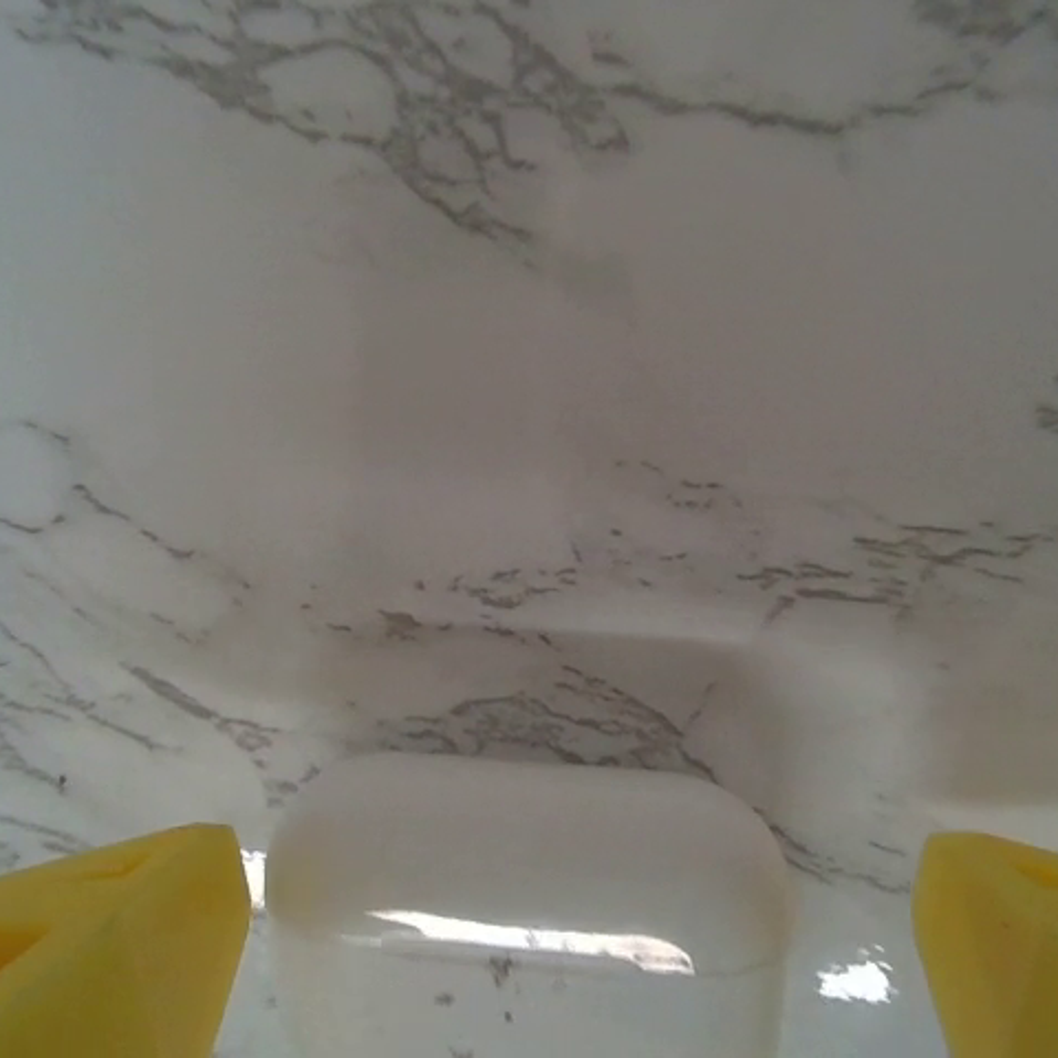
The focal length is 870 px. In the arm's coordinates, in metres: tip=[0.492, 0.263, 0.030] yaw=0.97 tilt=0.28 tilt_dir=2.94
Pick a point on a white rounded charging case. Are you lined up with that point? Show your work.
White rounded charging case: at (534, 895)
Going straight down, the gripper lands at: (579, 866)
Gap right in the picture ≈ -0.005 m
Gap up in the picture ≈ -0.002 m
Picture right, in the arm's axes = (cos(yaw), sin(yaw)) = (cos(0.97), sin(0.97)) = (0.565, 0.825)
Picture up, in the arm's axes = (-sin(yaw), cos(yaw)) = (-0.825, 0.565)
Move = gap right × picture right + gap up × picture up = -0.005 × (0.565, 0.825) + (-0.002) × (-0.825, 0.565) = (-0.001, -0.005) m
Goal = tip + move = (0.492, 0.263) + (-0.001, -0.005) = (0.491, 0.258) m
Distance to move = √((-0.001)² + (-0.005)²) = 0.005 m
Lined up (within 0.02 m)? 0.005 < 0.02, so yes
